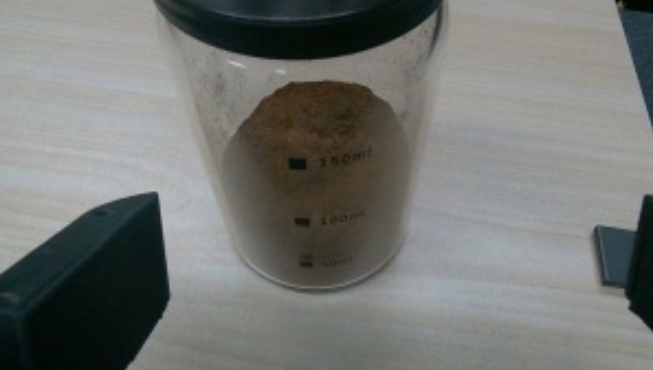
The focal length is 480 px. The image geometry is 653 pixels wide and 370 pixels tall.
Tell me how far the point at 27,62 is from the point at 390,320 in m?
0.183

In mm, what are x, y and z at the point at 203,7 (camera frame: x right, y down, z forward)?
(-18, -27, 72)

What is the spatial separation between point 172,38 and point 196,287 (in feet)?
0.275

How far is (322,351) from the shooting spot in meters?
0.133

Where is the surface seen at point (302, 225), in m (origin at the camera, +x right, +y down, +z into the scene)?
(-0.005, 0.009, 0.110)

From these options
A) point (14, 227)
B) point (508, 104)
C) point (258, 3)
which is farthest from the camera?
point (508, 104)

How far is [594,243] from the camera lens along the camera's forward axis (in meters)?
0.150

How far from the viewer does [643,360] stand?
0.423 feet

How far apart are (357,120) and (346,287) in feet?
0.234

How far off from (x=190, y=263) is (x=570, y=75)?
16.8 cm

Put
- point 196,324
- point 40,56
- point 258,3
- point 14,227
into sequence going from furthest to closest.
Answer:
point 40,56, point 14,227, point 196,324, point 258,3

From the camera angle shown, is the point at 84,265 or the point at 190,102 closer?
the point at 84,265

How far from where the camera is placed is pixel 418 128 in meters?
0.103

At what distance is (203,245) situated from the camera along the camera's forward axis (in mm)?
153

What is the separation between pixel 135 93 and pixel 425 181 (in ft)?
0.393

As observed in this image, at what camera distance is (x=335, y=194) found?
101 millimetres

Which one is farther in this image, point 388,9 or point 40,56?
point 40,56

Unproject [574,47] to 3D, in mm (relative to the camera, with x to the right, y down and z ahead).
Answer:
(112, -62, 208)

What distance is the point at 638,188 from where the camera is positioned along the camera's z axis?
163mm

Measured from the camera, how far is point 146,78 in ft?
0.654

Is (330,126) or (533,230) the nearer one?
(330,126)

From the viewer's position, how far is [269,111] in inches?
3.31
